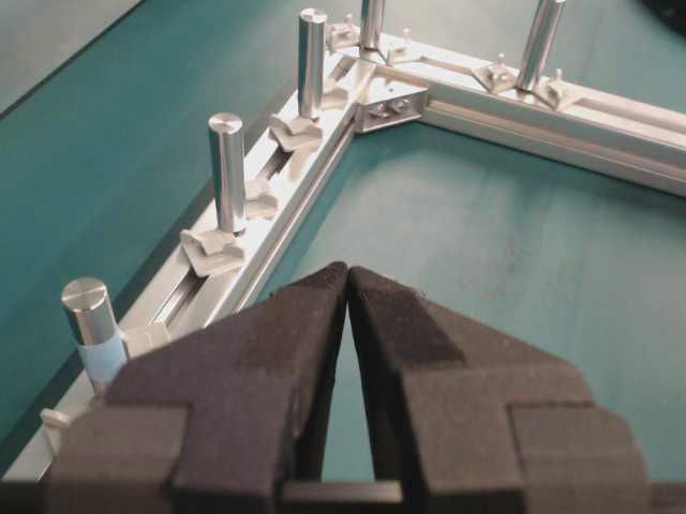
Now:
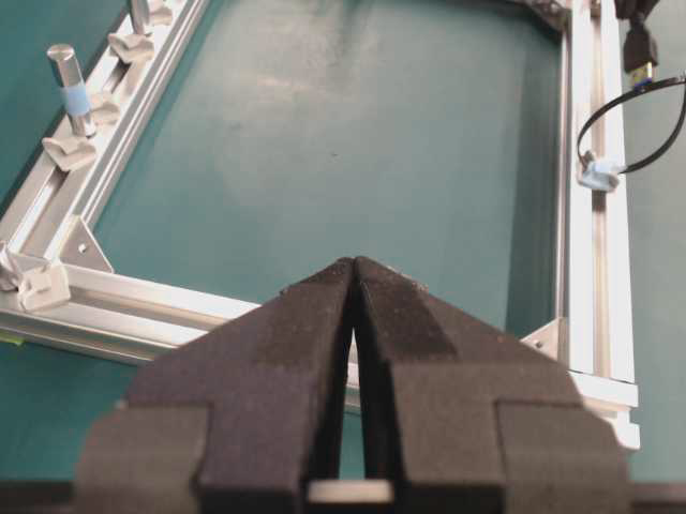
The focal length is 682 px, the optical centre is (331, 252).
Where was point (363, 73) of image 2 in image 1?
[545, 311]
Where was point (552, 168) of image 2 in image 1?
out of view
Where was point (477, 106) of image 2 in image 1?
out of view
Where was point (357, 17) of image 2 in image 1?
[532, 220]
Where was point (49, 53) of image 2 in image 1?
[63, 295]
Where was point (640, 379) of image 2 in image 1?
out of view
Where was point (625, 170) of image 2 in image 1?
out of view
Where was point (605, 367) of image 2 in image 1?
out of view
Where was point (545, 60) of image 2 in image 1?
out of view
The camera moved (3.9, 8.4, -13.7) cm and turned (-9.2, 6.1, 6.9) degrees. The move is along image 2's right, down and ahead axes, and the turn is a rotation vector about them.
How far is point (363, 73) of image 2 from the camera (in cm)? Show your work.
Same point in image 1: (545, 311)
Lens distortion: small
Corrected for the turn = (545, 311) rotated by (9.2, -6.1, -6.9) degrees = (467, 180)
Parallax in y = 180 - 73 = 107 px
Pixels from centre = 180 - 252 = -72 px
Depth = (focal length * move down - pixels from centre * move ahead) / parallax = (682 * 8.4 - (-72) * (-13.7)) / 107 = (5728.8 - 986.4) / 107 = 4742.4 / 107 = 44.3 cm
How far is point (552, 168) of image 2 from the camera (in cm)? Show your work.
Same point in image 1: out of view, so can't triangulate
Depth: about 40.3 cm
